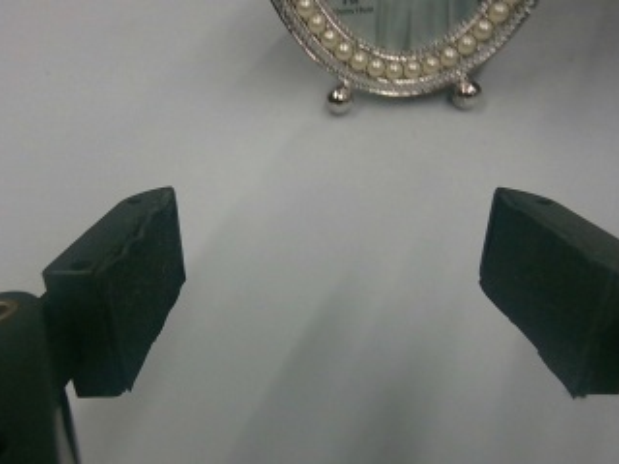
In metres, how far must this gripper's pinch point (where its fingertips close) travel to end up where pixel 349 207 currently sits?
0.06

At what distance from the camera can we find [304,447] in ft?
0.39

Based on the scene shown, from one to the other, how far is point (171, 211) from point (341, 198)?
89mm

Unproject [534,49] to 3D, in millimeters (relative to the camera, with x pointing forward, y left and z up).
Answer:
(213, -114, 93)

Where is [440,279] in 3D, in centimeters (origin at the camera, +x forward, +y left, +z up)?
(14.6, -4.5, -1.6)

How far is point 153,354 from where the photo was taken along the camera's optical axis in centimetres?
13.9

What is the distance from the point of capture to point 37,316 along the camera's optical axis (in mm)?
65

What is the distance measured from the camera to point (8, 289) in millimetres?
159

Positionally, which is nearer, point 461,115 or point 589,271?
point 589,271

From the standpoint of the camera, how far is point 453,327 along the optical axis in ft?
0.45

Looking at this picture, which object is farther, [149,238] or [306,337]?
[306,337]

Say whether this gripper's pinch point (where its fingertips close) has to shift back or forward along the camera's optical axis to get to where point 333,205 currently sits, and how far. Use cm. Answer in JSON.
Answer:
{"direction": "forward", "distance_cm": 6.0}

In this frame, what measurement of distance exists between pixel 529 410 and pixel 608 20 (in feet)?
0.70

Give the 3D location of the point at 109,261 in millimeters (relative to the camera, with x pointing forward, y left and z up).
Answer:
(70, 34, -5)

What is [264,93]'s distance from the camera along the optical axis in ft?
0.70

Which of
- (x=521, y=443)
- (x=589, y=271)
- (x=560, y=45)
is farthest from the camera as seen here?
(x=560, y=45)

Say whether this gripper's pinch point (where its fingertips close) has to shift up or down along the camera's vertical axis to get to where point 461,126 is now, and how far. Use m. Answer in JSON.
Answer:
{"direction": "up", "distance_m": 0.042}

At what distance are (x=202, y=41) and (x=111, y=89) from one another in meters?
0.06

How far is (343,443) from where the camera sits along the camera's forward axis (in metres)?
0.12

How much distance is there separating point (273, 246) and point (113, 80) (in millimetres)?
149

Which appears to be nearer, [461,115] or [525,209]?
[525,209]

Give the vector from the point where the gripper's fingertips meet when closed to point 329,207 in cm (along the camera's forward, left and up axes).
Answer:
(6.0, -0.4, 0.5)

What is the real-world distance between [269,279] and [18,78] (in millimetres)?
207

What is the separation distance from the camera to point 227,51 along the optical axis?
0.776 feet

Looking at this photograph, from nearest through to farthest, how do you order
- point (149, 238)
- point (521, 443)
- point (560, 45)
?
point (149, 238)
point (521, 443)
point (560, 45)

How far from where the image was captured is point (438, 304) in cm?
14.1

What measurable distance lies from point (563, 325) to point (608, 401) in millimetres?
76
